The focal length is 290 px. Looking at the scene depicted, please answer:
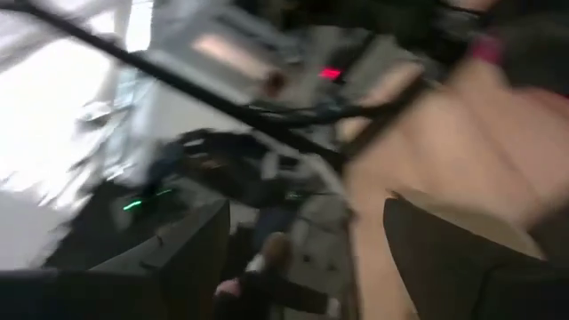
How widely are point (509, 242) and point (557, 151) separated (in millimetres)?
138

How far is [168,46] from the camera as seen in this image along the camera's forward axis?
4860 millimetres

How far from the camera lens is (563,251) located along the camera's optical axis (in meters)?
0.30

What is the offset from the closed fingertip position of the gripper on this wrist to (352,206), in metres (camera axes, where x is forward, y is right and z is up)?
(0.589, 0.160, -0.089)

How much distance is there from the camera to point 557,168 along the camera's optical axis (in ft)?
1.15

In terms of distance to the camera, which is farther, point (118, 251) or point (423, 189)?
point (118, 251)

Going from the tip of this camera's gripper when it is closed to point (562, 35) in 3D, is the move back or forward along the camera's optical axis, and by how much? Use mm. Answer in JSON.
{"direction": "forward", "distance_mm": 185}

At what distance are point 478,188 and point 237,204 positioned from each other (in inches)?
85.46

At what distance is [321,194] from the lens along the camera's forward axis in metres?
0.88

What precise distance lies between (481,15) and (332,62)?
528mm

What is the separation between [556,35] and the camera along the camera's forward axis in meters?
0.30

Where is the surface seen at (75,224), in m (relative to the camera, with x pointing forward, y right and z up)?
(2.042, -1.478, -0.443)

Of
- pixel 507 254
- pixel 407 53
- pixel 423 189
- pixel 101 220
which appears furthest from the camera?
pixel 101 220

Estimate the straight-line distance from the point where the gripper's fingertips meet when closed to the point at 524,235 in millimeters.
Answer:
332

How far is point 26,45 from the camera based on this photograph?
2.70 m

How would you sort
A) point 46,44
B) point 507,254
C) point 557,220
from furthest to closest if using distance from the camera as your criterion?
point 46,44 → point 557,220 → point 507,254

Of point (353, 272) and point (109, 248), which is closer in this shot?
point (353, 272)

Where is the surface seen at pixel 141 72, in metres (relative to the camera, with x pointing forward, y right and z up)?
(0.634, -0.310, 0.199)

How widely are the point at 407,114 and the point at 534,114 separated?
26.8 cm

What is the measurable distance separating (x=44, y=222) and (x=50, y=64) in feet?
5.70

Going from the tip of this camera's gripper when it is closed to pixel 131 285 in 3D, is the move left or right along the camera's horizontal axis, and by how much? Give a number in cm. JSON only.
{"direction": "left", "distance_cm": 3.5}

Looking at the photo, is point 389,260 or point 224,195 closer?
point 389,260

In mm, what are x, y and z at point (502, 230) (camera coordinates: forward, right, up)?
(323, 250, -77)

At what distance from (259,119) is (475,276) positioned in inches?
26.49

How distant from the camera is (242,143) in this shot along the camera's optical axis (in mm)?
2180

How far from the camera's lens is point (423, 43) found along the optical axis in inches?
22.21

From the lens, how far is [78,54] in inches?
124.85
